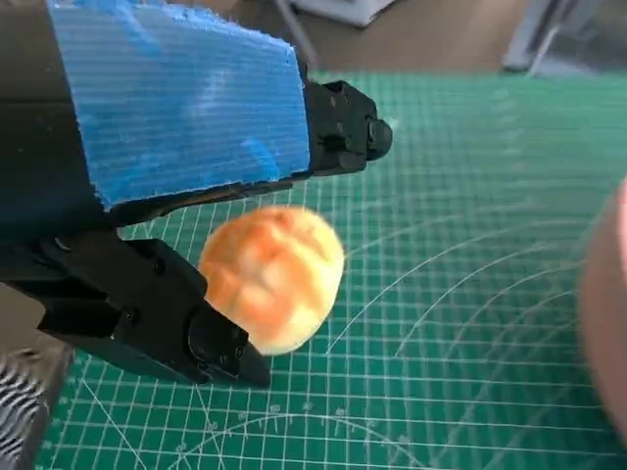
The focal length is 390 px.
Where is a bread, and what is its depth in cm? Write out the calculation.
Location: (270, 264)
Edges: (226, 222), (325, 317)
Apparent size = √((325 − 226)² + (317 − 222)²) = 137 px
Real size ≈ 6.6 cm
Distance from the camera = focal length × real size ÷ apparent size = 390 × 6.6 ÷ 137 = 18.8 cm
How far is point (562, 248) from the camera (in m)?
0.224
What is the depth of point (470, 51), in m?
1.251
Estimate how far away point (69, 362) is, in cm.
19.9
